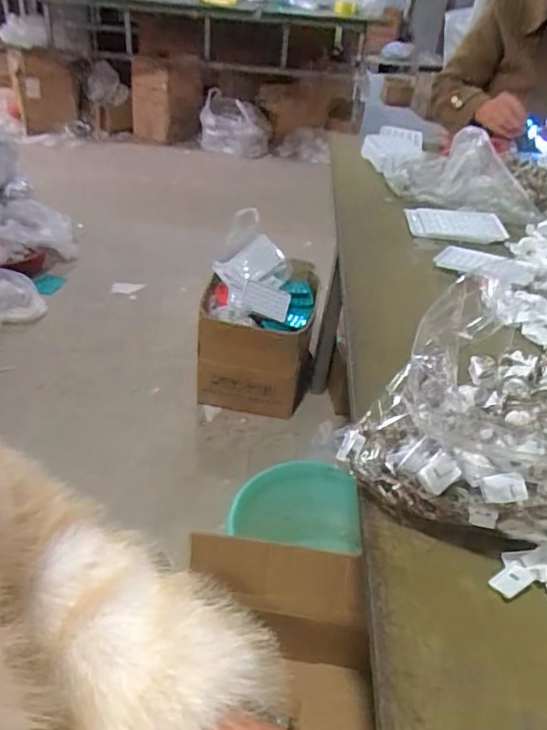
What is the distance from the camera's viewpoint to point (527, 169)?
1023mm

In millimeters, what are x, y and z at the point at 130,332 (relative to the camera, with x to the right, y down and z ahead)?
(-466, -103, 1809)

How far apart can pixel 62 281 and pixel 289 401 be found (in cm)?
106.2

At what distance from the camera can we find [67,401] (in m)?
1.609

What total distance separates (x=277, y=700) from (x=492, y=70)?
1641 millimetres

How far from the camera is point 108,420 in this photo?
156.6 cm

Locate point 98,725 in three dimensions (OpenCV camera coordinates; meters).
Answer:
(-0.082, 0.167, 0.248)

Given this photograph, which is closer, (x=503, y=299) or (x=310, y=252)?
(x=503, y=299)

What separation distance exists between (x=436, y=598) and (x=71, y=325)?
5.467 feet

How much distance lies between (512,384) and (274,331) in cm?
103.1

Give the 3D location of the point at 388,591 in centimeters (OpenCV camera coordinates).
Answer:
(8.0, 15.8, 38.2)

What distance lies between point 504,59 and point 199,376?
1127 millimetres

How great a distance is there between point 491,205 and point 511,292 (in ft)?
0.898

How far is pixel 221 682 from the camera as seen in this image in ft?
0.845

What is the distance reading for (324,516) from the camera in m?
1.303

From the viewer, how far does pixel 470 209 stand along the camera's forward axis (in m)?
0.986

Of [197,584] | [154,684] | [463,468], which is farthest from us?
[463,468]

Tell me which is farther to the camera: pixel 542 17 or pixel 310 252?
pixel 310 252

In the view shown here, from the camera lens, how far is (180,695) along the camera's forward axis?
249mm

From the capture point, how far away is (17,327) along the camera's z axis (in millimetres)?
1821

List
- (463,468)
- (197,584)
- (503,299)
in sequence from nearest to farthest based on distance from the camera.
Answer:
1. (197,584)
2. (463,468)
3. (503,299)

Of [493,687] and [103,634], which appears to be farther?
[493,687]

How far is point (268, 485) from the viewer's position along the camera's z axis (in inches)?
51.89
